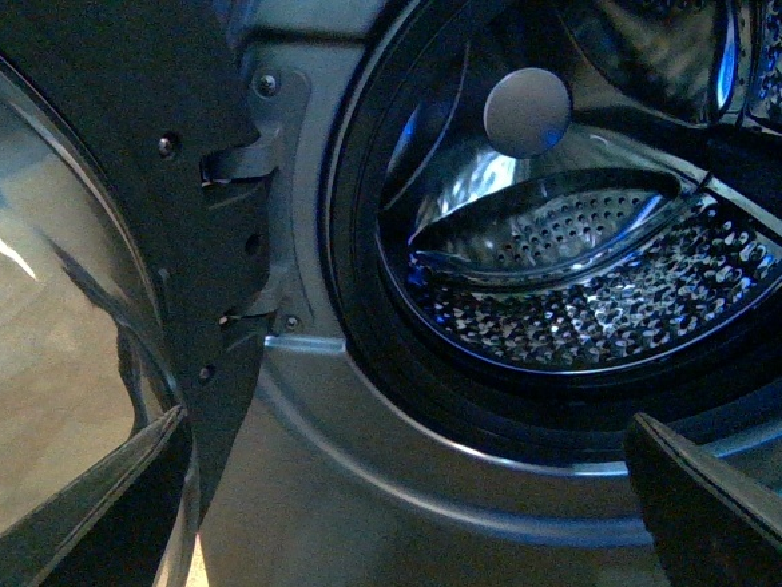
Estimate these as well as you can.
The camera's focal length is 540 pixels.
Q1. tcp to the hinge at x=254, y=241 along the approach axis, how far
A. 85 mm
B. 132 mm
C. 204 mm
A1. C. 204 mm

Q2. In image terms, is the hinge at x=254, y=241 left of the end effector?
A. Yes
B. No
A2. A. Yes

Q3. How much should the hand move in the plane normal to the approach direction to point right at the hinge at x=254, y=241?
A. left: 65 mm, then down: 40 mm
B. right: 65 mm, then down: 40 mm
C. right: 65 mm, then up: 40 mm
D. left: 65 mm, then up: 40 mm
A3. A. left: 65 mm, then down: 40 mm

